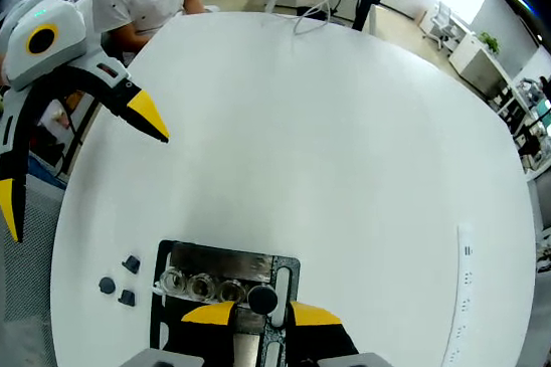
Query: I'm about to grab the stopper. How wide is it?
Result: 0.019 m
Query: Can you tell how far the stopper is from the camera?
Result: 0.127 m
